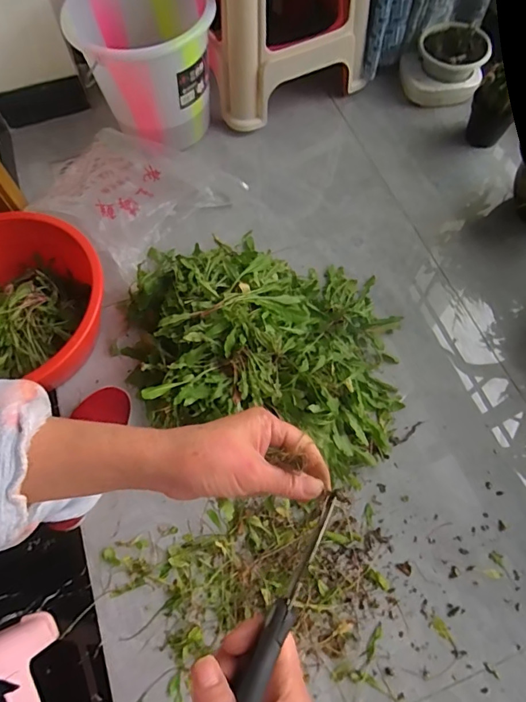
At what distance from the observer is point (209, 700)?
22.4cm

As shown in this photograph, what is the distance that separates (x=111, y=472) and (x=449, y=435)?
0.639 m

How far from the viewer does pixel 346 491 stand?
2.414 ft

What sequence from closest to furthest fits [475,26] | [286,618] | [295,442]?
[286,618], [295,442], [475,26]

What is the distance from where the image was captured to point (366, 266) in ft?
3.010

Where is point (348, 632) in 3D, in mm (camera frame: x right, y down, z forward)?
(126, 415, 660)

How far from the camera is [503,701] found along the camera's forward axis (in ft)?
2.026

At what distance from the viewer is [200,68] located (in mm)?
921

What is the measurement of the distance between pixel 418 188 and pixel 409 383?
1.578 ft

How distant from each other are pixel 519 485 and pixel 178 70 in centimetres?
97.9

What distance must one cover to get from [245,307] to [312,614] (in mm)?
492

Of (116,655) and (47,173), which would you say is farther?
(47,173)

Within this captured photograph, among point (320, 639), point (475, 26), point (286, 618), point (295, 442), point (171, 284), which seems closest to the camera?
point (286, 618)

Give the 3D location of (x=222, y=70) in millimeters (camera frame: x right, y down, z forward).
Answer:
(-93, -645, 1031)

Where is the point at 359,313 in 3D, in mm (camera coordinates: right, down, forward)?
(184, -72, 856)

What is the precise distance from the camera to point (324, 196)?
1.009m

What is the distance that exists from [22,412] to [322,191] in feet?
2.880

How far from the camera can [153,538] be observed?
72.0 centimetres

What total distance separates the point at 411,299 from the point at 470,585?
50.2 cm

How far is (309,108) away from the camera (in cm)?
109.7

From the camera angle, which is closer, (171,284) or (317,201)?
(171,284)

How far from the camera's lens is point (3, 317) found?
0.791 metres

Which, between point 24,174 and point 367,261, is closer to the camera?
point 367,261
